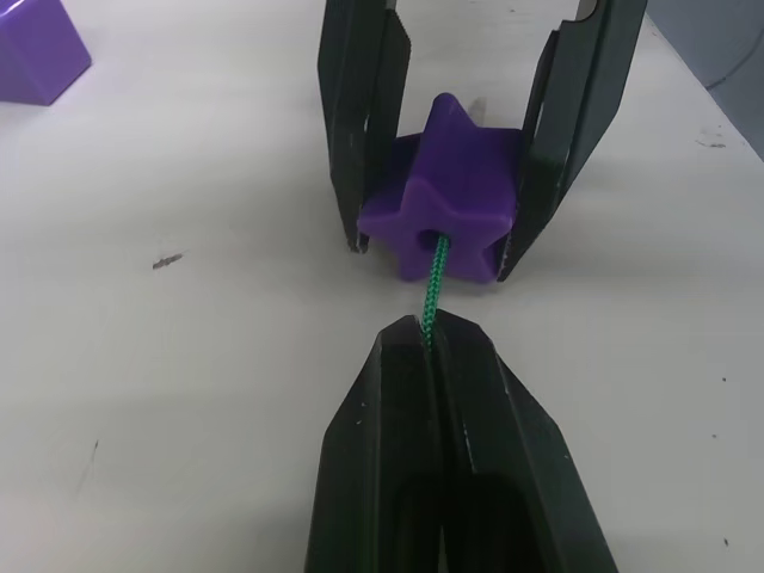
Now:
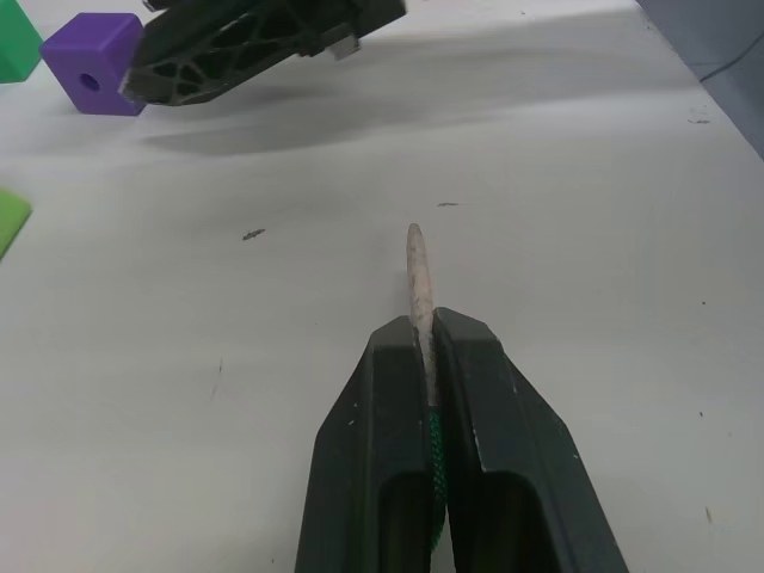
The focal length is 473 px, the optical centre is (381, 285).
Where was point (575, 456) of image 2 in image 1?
on the gripper
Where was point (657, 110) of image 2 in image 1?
[665, 129]
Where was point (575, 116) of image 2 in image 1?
hidden
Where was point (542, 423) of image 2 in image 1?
on the gripper
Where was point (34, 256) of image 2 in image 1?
out of view
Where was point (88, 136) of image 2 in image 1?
[18, 120]
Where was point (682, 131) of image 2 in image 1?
[693, 154]
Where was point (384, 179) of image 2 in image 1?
hidden
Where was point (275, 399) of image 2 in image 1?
[201, 461]
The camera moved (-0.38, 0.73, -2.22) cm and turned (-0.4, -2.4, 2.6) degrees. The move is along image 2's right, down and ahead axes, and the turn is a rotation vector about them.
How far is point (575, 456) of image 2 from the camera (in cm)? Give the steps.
In image 1: it moves with the camera, so can't triangulate
Estimated depth ≈ 6.2 cm
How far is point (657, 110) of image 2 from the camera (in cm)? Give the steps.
In image 1: (665, 129)
Lens distortion: small
Without the rotation = (665, 129) rotated by (0.4, 2.4, -2.6) degrees = (686, 108)
Shift in x = 686 − 657 = 29 px
Pixels from centre = 686 − 381 = 305 px
Depth = (focal length × move right − pixels from centre × move ahead) ÷ shift = (473 × (-0.38) − 305 × (-2.22)) ÷ 29 = (-179.74 − (-677.1)) ÷ 29 = 497.36 ÷ 29 = 17.2 cm
